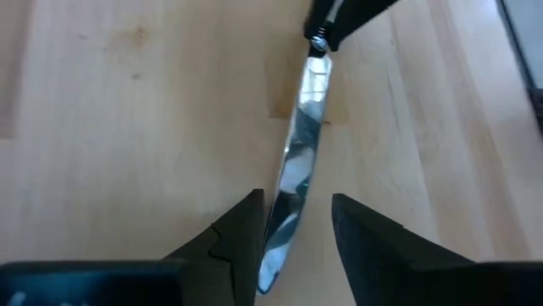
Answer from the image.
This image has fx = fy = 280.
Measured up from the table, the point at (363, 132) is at 0.0 centimeters.
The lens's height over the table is 9.7 centimeters.
